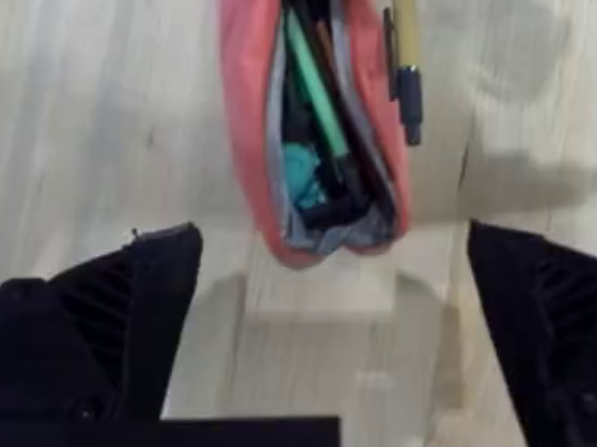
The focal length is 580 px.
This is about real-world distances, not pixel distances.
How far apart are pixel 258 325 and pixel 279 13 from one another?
196 mm

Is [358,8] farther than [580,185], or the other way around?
[580,185]

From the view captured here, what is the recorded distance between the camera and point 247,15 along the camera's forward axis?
12.31 inches

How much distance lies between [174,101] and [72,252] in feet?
0.388

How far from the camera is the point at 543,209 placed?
1.291 feet

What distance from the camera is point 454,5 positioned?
1.301 ft

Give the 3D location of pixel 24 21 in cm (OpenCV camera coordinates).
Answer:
(-18.0, -13.4, 38.9)

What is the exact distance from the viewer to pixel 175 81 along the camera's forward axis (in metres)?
0.391

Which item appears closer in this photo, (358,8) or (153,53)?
(358,8)

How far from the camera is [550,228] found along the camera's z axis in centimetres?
39.3

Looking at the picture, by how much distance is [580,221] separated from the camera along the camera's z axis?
15.50 inches

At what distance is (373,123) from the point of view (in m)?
0.311

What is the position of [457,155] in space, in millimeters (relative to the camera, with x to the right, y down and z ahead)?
(109, -47, 393)

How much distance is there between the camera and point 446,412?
15.24 inches

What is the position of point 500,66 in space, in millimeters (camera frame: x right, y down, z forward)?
(141, -110, 396)

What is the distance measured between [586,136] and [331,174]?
18.7 centimetres

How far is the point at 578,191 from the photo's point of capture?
1.294ft

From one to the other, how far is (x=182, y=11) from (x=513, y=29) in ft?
0.752

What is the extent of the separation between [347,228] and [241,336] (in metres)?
0.102

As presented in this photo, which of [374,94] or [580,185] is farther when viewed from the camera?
[580,185]

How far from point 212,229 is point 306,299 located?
7.7cm
